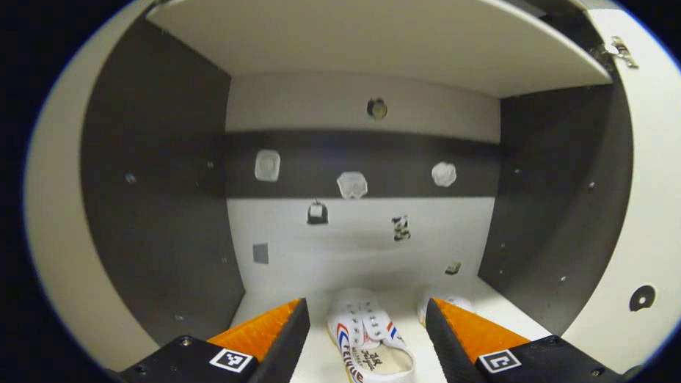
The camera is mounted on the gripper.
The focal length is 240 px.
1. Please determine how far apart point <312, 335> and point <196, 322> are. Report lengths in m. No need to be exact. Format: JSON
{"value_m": 0.16}
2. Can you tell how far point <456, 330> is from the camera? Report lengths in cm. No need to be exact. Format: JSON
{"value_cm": 9}
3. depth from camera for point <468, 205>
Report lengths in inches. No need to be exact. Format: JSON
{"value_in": 14}
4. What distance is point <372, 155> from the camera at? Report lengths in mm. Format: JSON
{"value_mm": 335}
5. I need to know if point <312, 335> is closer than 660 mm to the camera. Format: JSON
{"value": true}
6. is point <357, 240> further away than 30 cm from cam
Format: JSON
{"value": true}
